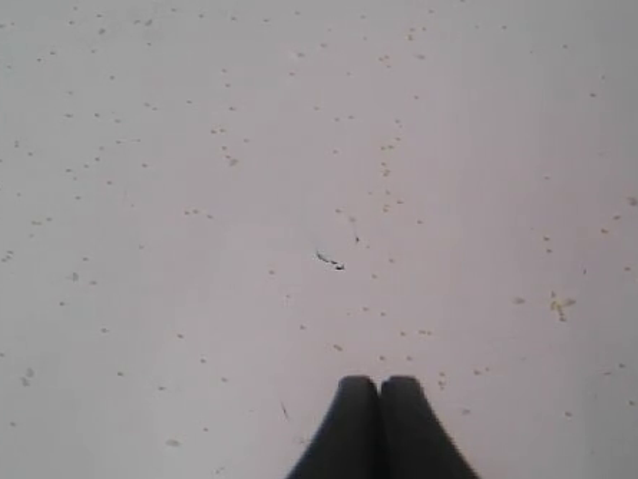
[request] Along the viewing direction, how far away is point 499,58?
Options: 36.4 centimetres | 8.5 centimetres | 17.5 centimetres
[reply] 36.4 centimetres
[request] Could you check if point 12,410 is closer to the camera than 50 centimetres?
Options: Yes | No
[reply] Yes
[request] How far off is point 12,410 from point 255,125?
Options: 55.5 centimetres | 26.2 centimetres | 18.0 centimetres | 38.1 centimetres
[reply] 18.0 centimetres
